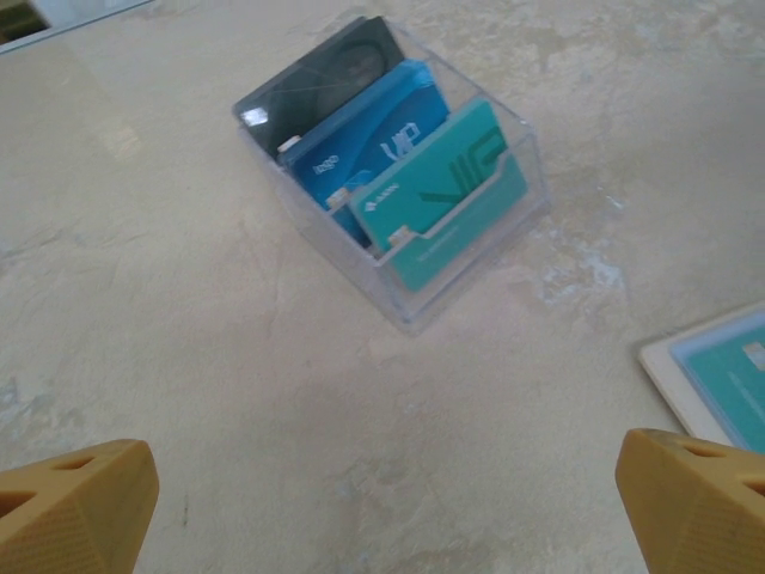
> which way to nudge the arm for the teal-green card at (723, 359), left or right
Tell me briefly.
right
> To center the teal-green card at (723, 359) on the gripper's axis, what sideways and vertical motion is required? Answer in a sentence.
It's 14.6cm right and 4.3cm down.
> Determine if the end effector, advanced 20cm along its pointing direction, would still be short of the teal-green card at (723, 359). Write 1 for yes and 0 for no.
0
